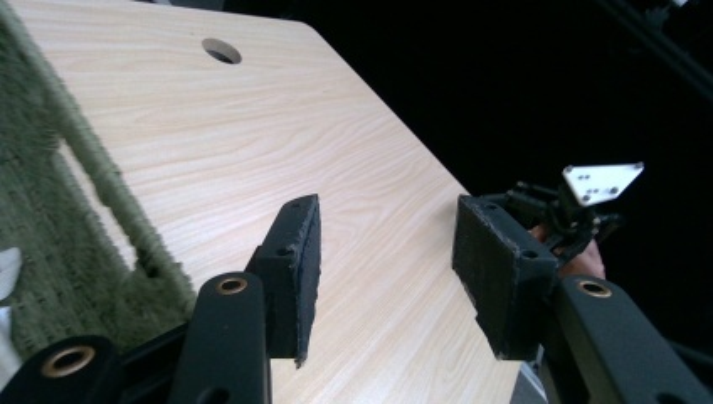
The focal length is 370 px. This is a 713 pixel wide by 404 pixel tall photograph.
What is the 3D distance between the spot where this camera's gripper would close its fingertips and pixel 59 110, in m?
0.149

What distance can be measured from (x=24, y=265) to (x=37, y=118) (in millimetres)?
91

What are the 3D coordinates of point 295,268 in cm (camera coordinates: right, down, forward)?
(-1.2, 1.3, 7.4)

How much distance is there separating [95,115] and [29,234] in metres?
0.121

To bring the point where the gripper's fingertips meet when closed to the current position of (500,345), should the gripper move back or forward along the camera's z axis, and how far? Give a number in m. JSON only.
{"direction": "back", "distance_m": 0.036}

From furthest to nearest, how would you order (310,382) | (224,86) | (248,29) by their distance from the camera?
1. (248,29)
2. (224,86)
3. (310,382)

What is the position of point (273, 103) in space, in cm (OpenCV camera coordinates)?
(-10.3, -12.2, 44.9)

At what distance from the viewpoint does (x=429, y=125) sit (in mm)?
1154

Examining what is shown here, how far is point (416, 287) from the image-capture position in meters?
0.389

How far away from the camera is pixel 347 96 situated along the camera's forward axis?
1.876 feet

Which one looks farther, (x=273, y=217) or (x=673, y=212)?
(x=673, y=212)

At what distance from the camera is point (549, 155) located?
41.52 inches

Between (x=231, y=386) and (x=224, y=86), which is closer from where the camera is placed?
(x=231, y=386)

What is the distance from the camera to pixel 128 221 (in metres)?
0.143

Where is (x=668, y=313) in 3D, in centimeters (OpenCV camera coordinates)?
(97.5, 34.9, 113.3)

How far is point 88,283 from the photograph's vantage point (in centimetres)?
21.2

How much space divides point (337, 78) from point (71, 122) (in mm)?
476

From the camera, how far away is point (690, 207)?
38.67 inches

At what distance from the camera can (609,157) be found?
1.002 meters

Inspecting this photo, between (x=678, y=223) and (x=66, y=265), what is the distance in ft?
4.377

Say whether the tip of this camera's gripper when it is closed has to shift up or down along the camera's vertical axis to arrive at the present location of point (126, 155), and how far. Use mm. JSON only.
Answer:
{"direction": "up", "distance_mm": 45}

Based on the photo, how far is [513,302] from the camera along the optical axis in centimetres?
7.4

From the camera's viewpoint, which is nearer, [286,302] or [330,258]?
[286,302]

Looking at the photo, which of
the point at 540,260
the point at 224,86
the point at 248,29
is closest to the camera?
the point at 540,260

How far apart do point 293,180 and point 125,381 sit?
0.332 meters

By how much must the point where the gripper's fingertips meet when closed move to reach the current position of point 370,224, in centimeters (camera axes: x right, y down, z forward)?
(0.6, 1.8, 29.8)

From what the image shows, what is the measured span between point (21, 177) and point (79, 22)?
202mm
